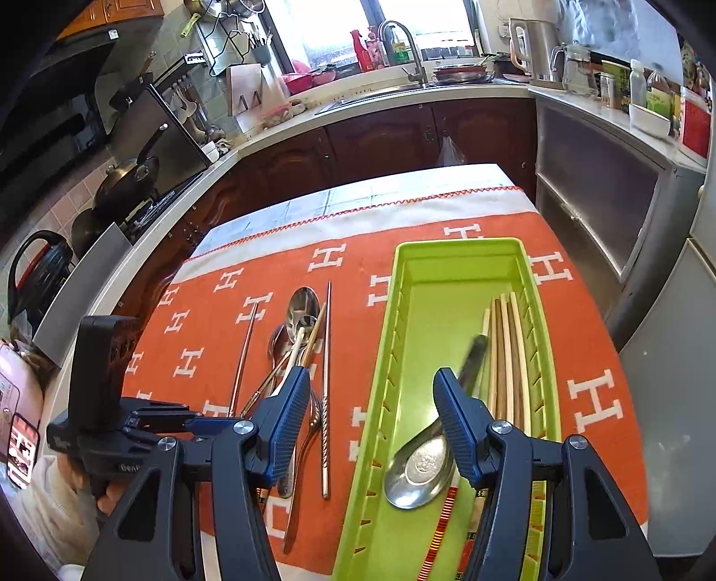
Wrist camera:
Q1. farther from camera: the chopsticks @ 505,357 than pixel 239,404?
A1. nope

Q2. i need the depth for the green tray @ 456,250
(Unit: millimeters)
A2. Roughly 251 mm from the viewpoint.

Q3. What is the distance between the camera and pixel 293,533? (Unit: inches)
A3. Depth: 6.0 in.

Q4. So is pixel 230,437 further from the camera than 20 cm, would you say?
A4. nope

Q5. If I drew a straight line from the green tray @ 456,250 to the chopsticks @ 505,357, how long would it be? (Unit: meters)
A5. Straight line: 0.111 m.

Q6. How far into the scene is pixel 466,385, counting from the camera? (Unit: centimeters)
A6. Looks like 19.8 cm.

